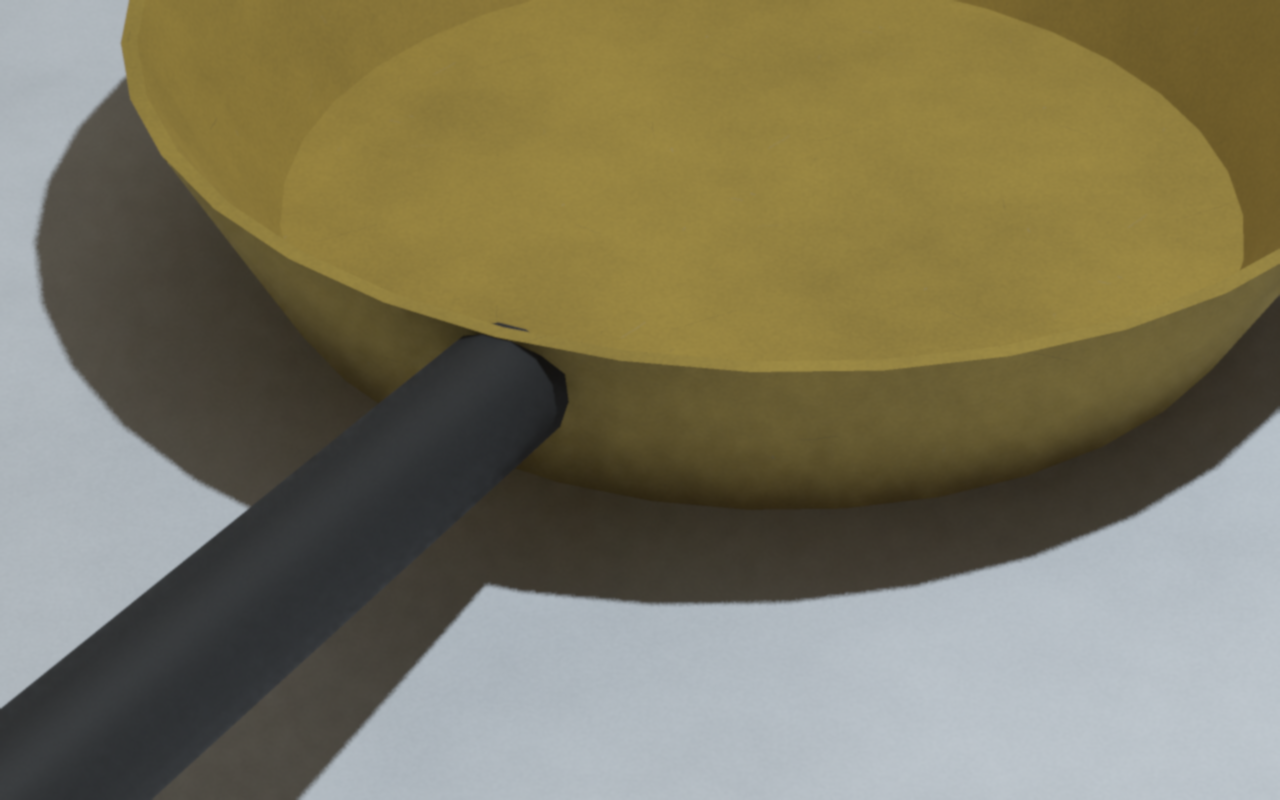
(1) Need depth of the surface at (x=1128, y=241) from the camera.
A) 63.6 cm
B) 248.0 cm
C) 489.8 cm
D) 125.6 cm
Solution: A)
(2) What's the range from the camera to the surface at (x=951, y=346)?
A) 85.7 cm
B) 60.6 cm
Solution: B)
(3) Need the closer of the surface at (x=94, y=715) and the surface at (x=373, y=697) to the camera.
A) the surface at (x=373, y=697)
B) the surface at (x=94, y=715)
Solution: B)
